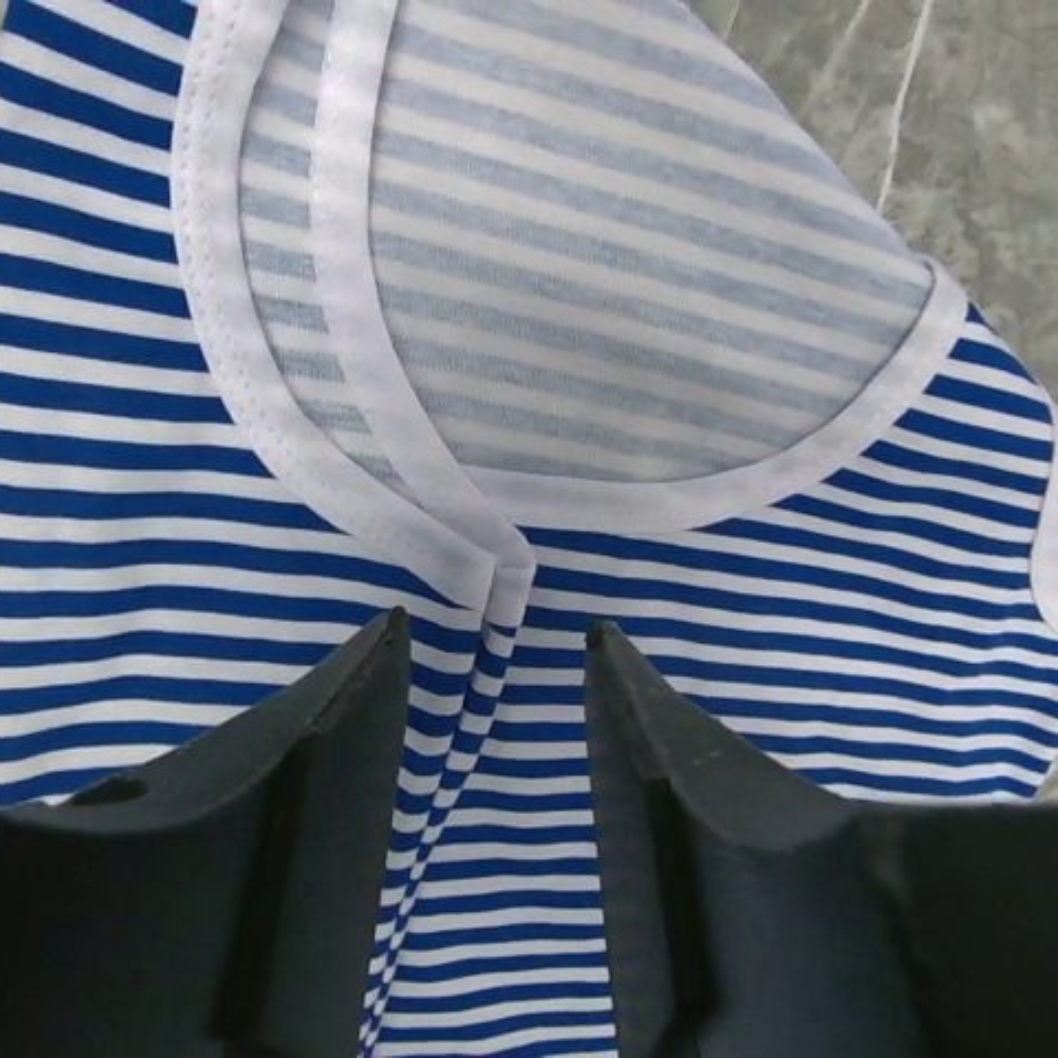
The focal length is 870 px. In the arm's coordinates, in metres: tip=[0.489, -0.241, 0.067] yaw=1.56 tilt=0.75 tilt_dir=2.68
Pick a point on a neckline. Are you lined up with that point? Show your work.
Neckline: pixel (472, 505)
Spot straight below the gripper: (426, 569)
Offset right in the image: about 0.010 m
Offset up in the image: about 0.014 m
Image right, in the arm's axes = (cos(yaw), sin(yaw)) = (cos(1.56), sin(1.56)) = (0.011, 1.000)
Image up, in the arm's axes = (-sin(yaw), cos(yaw)) = (-1.000, 0.011)
Move = offset right * image right + offset up * image up = 0.010 * (0.011, 1.000) + 0.014 * (-1.000, 0.011) = (-0.014, 0.010) m
Target = tip + move = (0.489, -0.241) + (-0.014, 0.010) = (0.475, -0.231) m
Distance to move = sqrt((-0.014)^2 + 0.010^2) = 0.017 m
Lined up (within 0.02 m)? 0.017 < 0.02, so yes
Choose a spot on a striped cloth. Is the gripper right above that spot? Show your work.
Striped cloth: pixel (854, 594)
Spot straight below the gripper: (426, 569)
Offset right in the image: about 0.116 m
Offset up in the image: about -0.017 m
Image right, in the arm's axes = (cos(yaw), sin(yaw)) = (cos(1.56), sin(1.56)) = (0.011, 1.000)
Image up, in the arm's axes = (-sin(yaw), cos(yaw)) = (-1.000, 0.011)
Move = offset right * image right + offset up * image up = 0.116 * (0.011, 1.000) + (-0.017) * (-1.000, 0.011) = (0.018, 0.116) m
Target = tip + move = (0.489, -0.241) + (0.018, 0.116) = (0.507, -0.125) m
Distance to move = sqrt(0.018^2 + 0.116^2) = 0.117 m
Lined up (within 0.02 m)? 0.117 >= 0.02, so no
